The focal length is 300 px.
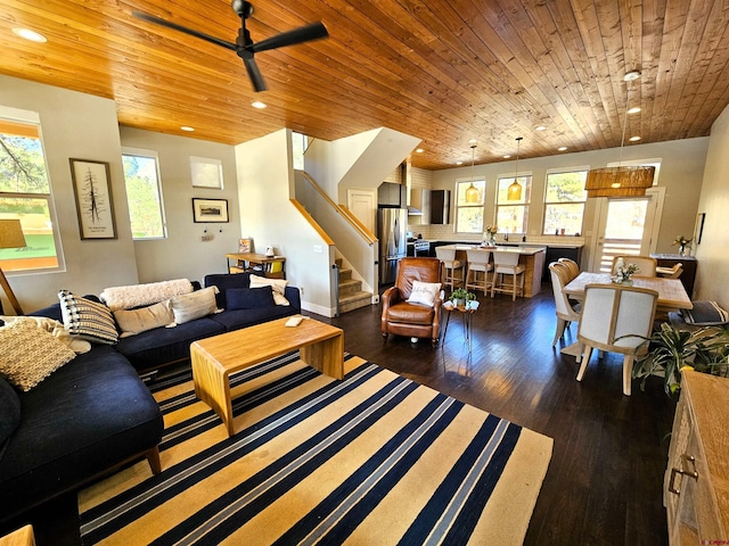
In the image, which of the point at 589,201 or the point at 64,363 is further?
the point at 589,201

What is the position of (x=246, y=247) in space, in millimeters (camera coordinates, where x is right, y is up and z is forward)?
(-2268, 493, 5789)

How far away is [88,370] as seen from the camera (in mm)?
2105

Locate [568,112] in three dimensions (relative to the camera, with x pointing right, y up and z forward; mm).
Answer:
(2829, 2230, 4164)

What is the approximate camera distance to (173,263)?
211 inches

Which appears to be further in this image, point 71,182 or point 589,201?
point 589,201

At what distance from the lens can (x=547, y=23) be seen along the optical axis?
7.35ft

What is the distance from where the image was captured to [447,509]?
1567mm

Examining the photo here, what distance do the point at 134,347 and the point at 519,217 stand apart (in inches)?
324

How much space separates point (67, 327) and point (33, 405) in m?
0.89

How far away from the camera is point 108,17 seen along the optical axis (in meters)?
2.12

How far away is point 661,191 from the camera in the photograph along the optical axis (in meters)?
6.02

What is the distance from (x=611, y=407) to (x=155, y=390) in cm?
380

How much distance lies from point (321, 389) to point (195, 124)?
4370 mm

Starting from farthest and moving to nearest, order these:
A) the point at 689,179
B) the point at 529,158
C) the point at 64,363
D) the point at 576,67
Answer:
the point at 529,158 > the point at 689,179 > the point at 576,67 > the point at 64,363

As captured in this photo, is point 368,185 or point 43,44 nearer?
point 43,44

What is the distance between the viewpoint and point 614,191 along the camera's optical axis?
3.84 m

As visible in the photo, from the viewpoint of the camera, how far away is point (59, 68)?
2873 millimetres

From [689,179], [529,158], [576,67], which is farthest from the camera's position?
[529,158]

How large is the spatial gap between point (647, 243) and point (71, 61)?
940cm

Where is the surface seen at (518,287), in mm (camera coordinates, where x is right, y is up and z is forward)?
(3041, -281, 5930)

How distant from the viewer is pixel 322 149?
18.6ft

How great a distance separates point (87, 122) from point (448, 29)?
4083 mm
